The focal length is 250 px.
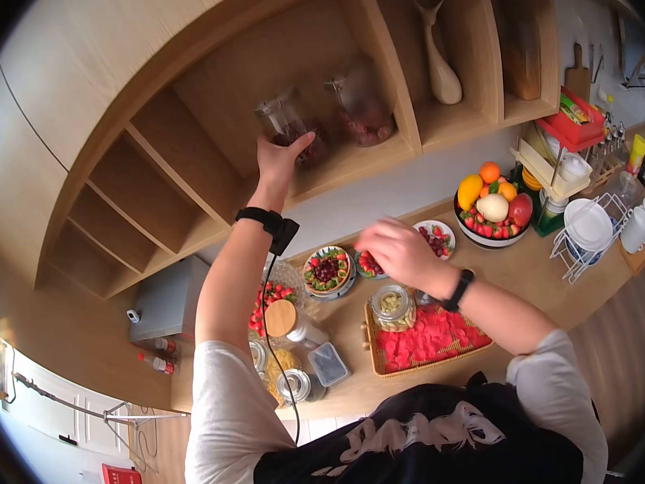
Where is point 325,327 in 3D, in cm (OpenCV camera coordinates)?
(0.7, 27.5, 76.2)

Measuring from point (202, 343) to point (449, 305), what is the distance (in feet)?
1.187

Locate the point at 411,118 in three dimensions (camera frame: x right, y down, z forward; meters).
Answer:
(0.145, -0.203, 0.353)

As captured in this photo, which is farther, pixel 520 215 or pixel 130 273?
pixel 130 273

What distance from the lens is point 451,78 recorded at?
395mm

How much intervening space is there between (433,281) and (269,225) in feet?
0.886

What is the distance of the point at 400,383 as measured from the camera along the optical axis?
1.869 ft

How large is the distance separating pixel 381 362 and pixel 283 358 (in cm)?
28.8

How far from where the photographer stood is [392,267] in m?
0.348

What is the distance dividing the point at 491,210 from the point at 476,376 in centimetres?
39.1

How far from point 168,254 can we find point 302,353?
0.510m

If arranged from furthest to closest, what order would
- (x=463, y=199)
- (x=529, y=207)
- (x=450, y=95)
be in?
(x=463, y=199), (x=529, y=207), (x=450, y=95)

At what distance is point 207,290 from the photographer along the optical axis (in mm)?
323

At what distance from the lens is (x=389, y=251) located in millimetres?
344

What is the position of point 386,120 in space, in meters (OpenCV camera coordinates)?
(0.120, -0.229, 0.419)

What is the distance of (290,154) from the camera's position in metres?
0.402

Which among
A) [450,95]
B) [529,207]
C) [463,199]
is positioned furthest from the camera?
[463,199]

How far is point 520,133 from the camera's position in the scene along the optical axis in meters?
0.516

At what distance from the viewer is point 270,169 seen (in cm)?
39.8

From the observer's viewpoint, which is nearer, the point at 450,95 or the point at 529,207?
the point at 450,95

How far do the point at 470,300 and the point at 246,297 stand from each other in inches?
13.18

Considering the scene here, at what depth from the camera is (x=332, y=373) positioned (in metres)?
0.650

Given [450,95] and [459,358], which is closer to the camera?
[450,95]
